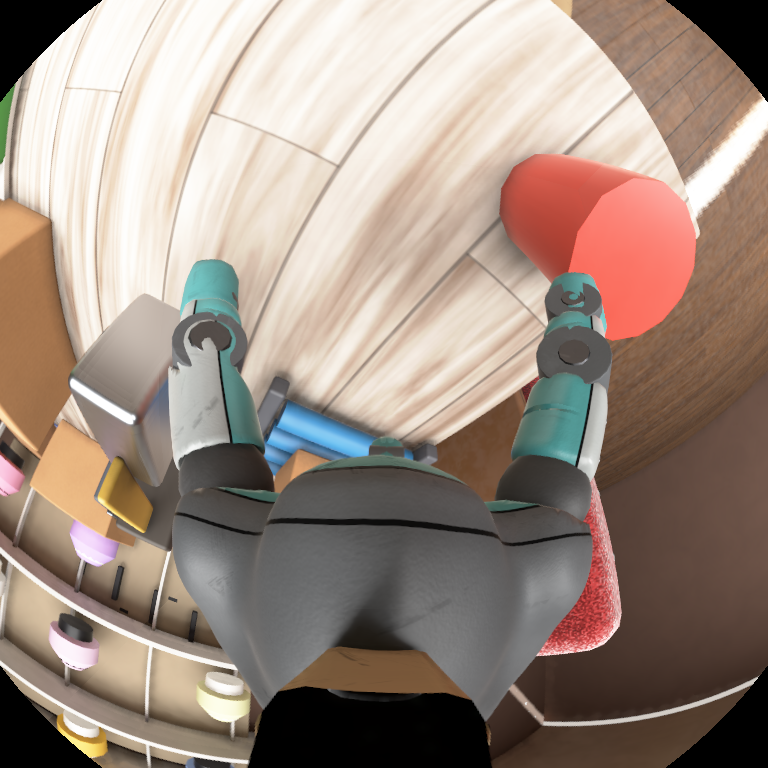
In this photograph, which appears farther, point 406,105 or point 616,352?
point 616,352

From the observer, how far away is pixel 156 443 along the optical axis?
0.487 ft

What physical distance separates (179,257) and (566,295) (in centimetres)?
35.4

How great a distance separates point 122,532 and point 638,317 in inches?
60.54

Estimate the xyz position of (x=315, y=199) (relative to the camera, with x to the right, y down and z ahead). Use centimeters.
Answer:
(-6.0, -16.3, 21.2)

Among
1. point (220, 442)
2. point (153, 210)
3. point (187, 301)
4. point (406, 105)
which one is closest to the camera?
point (220, 442)

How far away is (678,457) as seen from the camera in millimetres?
1894

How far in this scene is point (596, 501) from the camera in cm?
38.0

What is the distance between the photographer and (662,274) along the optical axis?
4.22 inches

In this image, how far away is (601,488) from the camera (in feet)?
8.465

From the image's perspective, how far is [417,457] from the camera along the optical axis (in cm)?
46.4

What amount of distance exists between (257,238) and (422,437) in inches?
14.93

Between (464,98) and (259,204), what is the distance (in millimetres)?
201

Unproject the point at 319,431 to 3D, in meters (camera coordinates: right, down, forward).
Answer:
(-0.091, 0.067, 0.392)

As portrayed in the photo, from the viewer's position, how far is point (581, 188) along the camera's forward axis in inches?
3.99

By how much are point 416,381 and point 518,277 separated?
0.603 feet

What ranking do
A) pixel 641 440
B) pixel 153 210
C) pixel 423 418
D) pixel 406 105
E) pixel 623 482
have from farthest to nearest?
pixel 623 482 → pixel 641 440 → pixel 423 418 → pixel 153 210 → pixel 406 105

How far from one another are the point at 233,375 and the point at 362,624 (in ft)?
0.211

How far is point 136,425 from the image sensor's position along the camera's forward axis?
0.110 metres

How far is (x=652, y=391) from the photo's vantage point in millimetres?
1359

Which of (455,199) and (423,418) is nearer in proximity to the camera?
(455,199)

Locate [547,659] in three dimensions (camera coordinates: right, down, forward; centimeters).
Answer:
(198.5, 334.5, 189.9)

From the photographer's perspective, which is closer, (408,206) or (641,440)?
(408,206)
